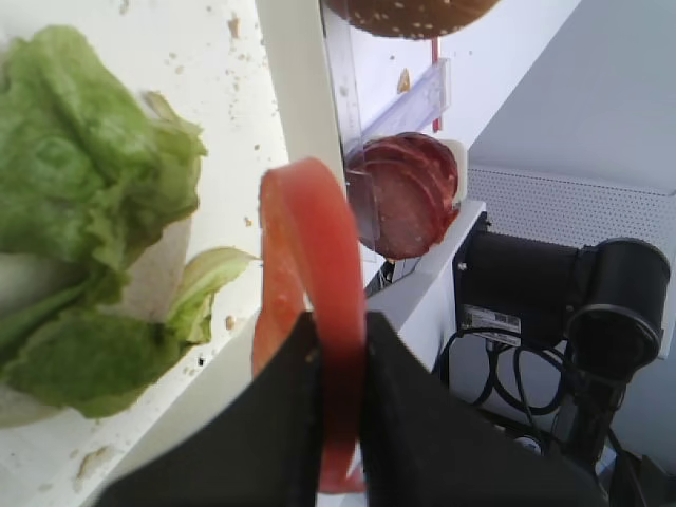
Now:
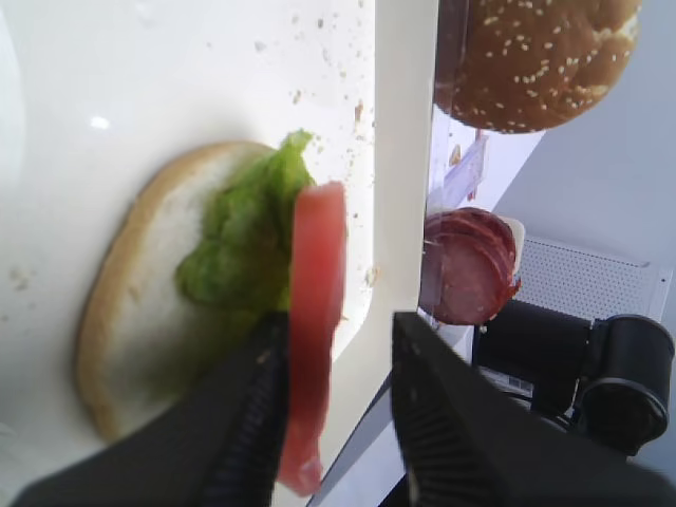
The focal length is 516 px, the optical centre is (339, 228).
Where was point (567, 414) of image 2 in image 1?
[559, 348]
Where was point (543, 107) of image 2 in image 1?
[446, 1]
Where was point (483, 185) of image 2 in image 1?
[449, 114]
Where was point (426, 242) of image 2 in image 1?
[351, 172]
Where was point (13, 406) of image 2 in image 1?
out of view
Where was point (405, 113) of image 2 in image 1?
[293, 25]
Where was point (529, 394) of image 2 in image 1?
[517, 329]
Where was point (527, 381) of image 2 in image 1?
[514, 316]
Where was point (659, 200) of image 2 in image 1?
out of view
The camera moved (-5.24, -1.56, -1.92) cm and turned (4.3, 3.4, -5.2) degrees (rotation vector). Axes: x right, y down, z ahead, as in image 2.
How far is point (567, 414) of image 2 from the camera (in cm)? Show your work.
Match in image 1: (559, 348)
Lens distortion: small
With the camera's turn undone = (559, 348) rotated by (-4.3, -3.4, 5.2) degrees = (515, 405)
Disparity in x = 515 - 567 = -52 px
Pixels from centre = 515 - 339 = 176 px
Depth = (focal length × move right - pixels from centre × move ahead) / disparity = (516 × (-5.24) - 176 × (-1.92)) / (-52) = (-2703.84 - (-337.92)) / (-52) = -2365.92 / (-52) = 45.5 cm
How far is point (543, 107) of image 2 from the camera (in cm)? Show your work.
Match in image 1: (446, 1)
Lens distortion: small
With the camera's turn undone = (446, 1) rotated by (-4.3, -3.4, 5.2) degrees = (429, 57)
Disparity in x = 429 - 543 = -114 px
Pixels from centre = 429 - 339 = 90 px
Depth = (focal length × move right - pixels from centre × move ahead) / disparity = (516 × (-5.24) - 90 × (-1.92)) / (-114) = (-2703.84 - (-172.8)) / (-114) = -2531.04 / (-114) = 22.2 cm
